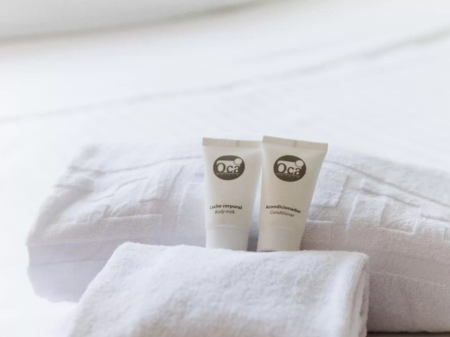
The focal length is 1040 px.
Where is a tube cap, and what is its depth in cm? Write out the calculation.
Location: (227, 238)
Edge pixels: (207, 237), (249, 239)
Size in pixels = √((249 - 207)² + (239 - 237)²) = 42 px
Actual size ≈ 2.7 cm
Depth = focal length · actual size / size in pixels = 1040 · 2.7 / 42 = 66.9 cm
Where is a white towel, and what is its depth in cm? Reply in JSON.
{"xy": [346, 214], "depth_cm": 68.2}
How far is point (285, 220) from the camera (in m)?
0.67
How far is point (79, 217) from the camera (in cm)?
71.6
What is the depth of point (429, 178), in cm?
74.4
